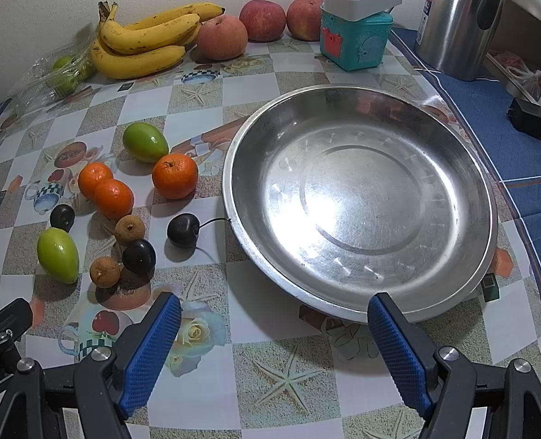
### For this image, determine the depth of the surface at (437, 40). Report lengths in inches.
12.8 inches from the camera.

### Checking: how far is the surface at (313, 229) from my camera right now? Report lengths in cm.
That's 22.1 centimetres.

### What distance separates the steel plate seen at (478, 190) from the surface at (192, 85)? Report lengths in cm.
It's about 34.1 centimetres.

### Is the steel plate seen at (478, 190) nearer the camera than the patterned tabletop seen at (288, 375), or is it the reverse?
Looks like the patterned tabletop.

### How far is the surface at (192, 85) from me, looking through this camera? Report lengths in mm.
I'd say 323 millimetres.

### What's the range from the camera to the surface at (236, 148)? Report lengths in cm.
Approximately 22.3 centimetres.

